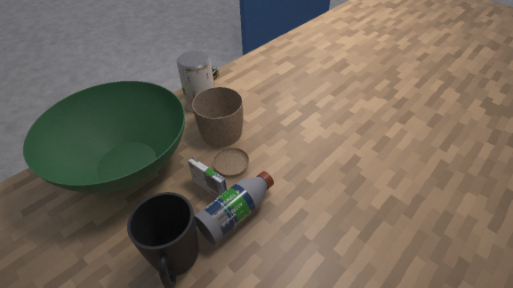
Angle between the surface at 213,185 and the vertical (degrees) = 0
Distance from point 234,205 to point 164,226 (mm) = 106
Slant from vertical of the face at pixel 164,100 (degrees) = 24
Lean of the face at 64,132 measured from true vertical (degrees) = 34
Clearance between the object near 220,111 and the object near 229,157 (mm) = 13
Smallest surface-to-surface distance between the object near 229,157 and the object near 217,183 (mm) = 27
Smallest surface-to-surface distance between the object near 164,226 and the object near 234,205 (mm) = 8
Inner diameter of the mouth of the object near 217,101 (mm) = 91
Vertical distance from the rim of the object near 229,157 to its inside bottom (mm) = 8
